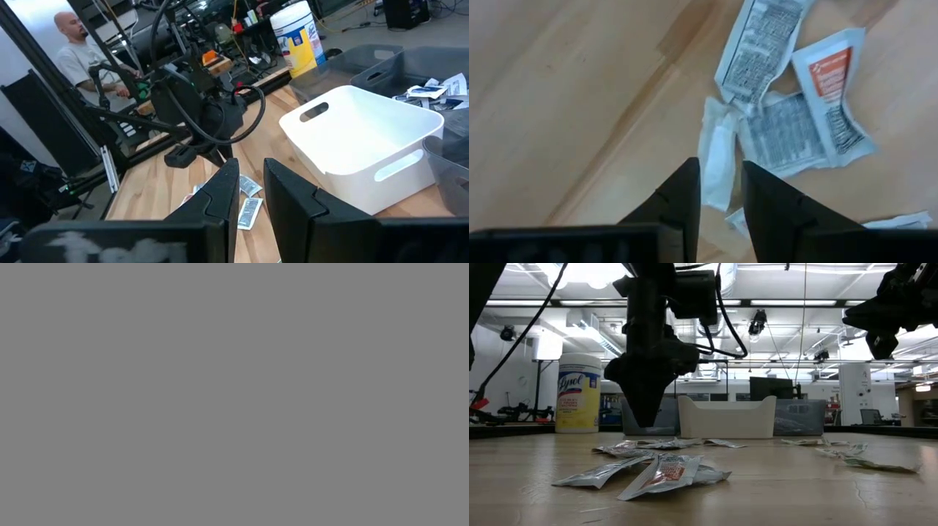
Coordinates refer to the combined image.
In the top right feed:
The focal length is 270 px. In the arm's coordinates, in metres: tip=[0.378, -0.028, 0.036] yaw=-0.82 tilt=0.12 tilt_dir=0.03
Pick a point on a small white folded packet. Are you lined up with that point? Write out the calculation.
Small white folded packet: pixel (720, 152)
Spot straight below the gripper: (715, 151)
Gap right in the image: about 0.002 m
Gap up in the image: about -0.001 m
Image right, in the arm's axes = (cos(yaw), sin(yaw)) = (cos(-0.82), sin(-0.82)) = (0.682, -0.731)
Image up, in the arm's axes = (-sin(yaw), cos(yaw)) = (0.731, 0.682)
Move = gap right * image right + gap up * image up = 0.002 * (0.682, -0.731) + (-0.001) * (0.731, 0.682) = (0.001, -0.002) m
Goal = tip + move = (0.378, -0.028) + (0.001, -0.002) = (0.379, -0.030) m
Length of the move = sqrt(0.001^2 + (-0.002)^2) = 0.002 m
Lined up (within 0.02 m)? 0.002 < 0.02, so yes
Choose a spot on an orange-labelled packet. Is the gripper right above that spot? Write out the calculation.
Orange-labelled packet: pixel (832, 88)
Spot straight below the gripper: (715, 151)
Gap right in the image: about 0.053 m
Gap up in the image: about 0.031 m
Image right, in the arm's axes = (cos(yaw), sin(yaw)) = (cos(-0.82), sin(-0.82)) = (0.682, -0.731)
Image up, in the arm's axes = (-sin(yaw), cos(yaw)) = (0.731, 0.682)
Move = gap right * image right + gap up * image up = 0.053 * (0.682, -0.731) + 0.031 * (0.731, 0.682) = (0.059, -0.018) m
Goal = tip + move = (0.378, -0.028) + (0.059, -0.018) = (0.437, -0.046) m
Length of the move = sqrt(0.059^2 + (-0.018)^2) = 0.062 m
Lined up (within 0.02 m)? 0.062 >= 0.02, so no
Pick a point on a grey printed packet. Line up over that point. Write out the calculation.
Grey printed packet: pixel (787, 133)
Spot straight below the gripper: (715, 151)
Gap right in the image: about 0.034 m
Gap up in the image: about 0.010 m
Image right, in the arm's axes = (cos(yaw), sin(yaw)) = (cos(-0.82), sin(-0.82)) = (0.682, -0.731)
Image up, in the arm's axes = (-sin(yaw), cos(yaw)) = (0.731, 0.682)
Move = gap right * image right + gap up * image up = 0.034 * (0.682, -0.731) + 0.010 * (0.731, 0.682) = (0.030, -0.018) m
Goal = tip + move = (0.378, -0.028) + (0.030, -0.018) = (0.408, -0.046) m
Length of the move = sqrt(0.030^2 + (-0.018)^2) = 0.035 m
Already lined up (within 0.02 m)? 0.035 >= 0.02, so no
